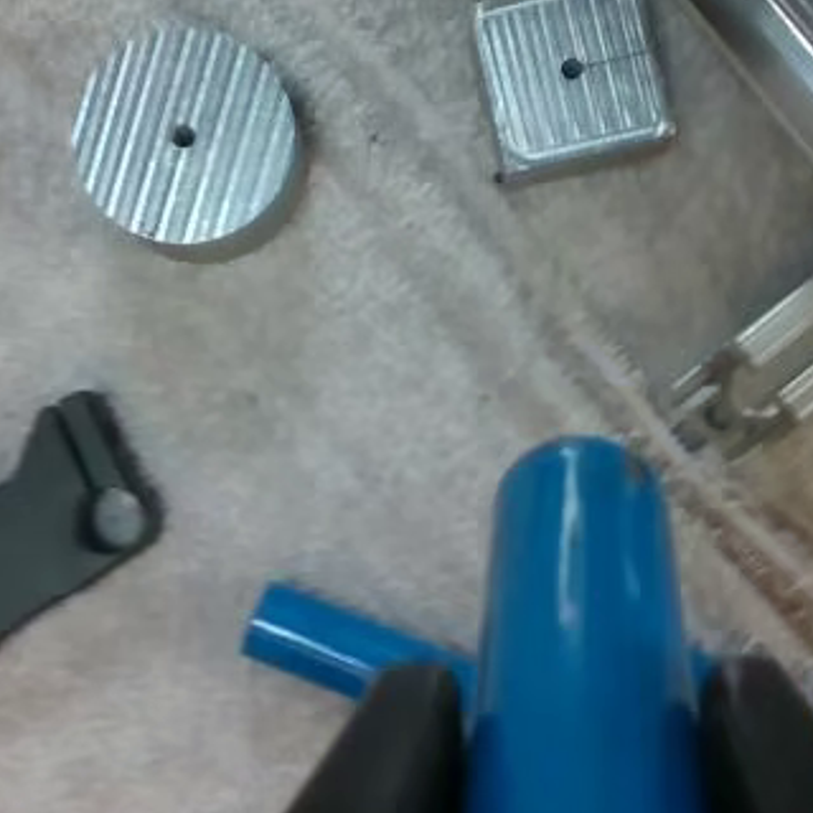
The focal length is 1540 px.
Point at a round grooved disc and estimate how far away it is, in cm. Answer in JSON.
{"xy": [186, 141], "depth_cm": 34.6}
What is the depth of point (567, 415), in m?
0.368
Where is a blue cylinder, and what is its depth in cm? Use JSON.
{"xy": [583, 763], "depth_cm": 9.2}
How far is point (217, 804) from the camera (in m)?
0.359
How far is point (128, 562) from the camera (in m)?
0.362
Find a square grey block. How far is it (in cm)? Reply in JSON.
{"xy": [570, 64], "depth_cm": 34.8}
